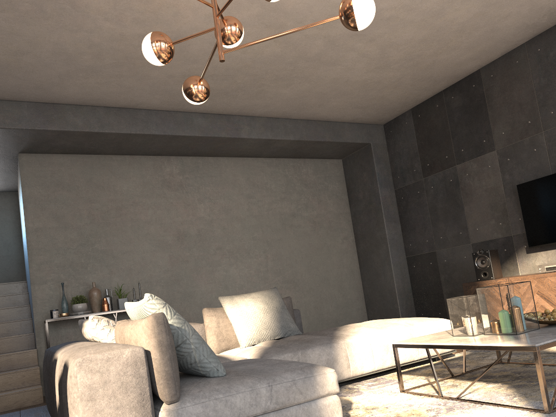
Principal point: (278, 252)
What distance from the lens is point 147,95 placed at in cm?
519

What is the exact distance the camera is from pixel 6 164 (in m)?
5.79

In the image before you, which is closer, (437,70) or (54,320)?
(54,320)

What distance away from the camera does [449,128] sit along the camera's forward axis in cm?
621

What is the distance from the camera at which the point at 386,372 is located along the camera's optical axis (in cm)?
372

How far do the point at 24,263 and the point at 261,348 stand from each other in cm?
506

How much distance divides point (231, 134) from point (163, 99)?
0.98 meters

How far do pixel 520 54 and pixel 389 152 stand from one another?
7.45ft

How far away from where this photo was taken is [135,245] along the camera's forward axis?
597 centimetres

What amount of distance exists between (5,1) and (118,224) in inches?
113

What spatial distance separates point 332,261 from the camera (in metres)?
7.34

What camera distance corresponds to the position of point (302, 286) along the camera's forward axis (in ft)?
23.0

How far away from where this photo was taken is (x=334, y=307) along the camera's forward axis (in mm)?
7227

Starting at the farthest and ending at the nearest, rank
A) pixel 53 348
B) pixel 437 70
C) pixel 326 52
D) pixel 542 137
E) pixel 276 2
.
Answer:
pixel 437 70, pixel 542 137, pixel 326 52, pixel 276 2, pixel 53 348

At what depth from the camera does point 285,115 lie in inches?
249

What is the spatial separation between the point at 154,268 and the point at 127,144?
60.8 inches

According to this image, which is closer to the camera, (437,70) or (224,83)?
(224,83)

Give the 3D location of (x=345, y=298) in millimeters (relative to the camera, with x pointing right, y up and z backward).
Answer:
(1036, -712, -7350)

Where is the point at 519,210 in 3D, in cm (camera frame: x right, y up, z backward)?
(275, 48, -545)

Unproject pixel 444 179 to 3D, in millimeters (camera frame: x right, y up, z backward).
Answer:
(2202, 959, -6346)

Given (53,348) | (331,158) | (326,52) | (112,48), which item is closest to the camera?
(53,348)

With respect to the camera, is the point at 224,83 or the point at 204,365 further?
the point at 224,83

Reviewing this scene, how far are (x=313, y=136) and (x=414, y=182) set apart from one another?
1580 millimetres
